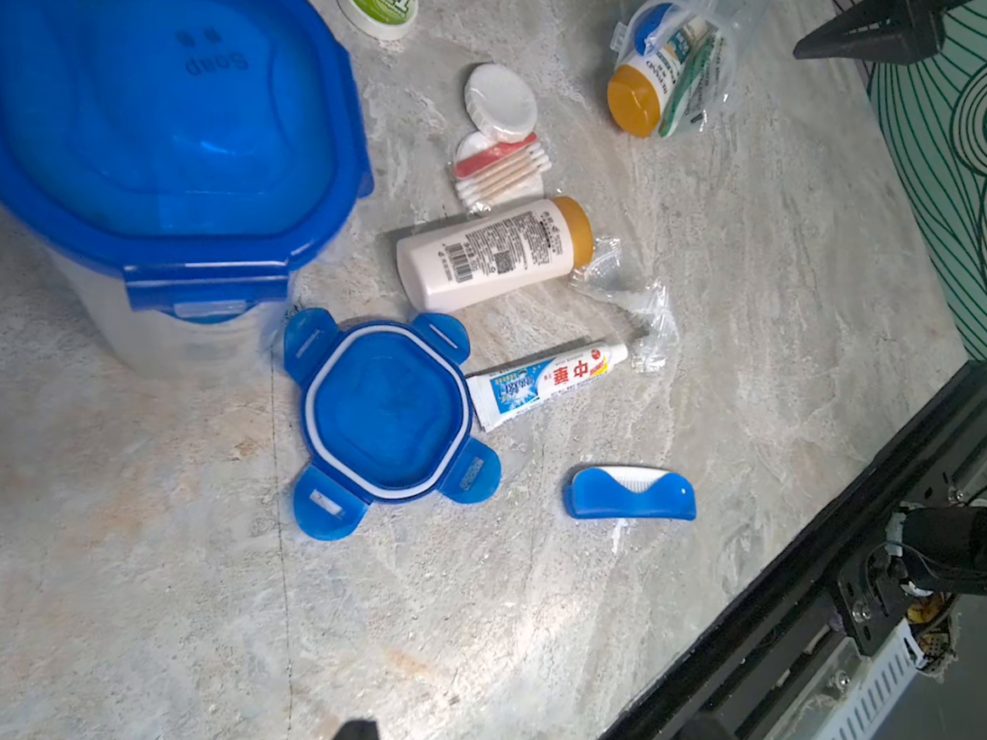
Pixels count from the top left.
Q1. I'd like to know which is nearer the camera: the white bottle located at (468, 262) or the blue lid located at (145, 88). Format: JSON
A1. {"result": "blue lid"}

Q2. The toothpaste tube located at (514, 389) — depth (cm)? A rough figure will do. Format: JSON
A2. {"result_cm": 32}

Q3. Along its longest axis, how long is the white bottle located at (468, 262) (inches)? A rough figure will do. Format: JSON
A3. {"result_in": 5}

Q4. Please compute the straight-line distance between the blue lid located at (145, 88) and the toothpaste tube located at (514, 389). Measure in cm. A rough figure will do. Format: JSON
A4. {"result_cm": 22}

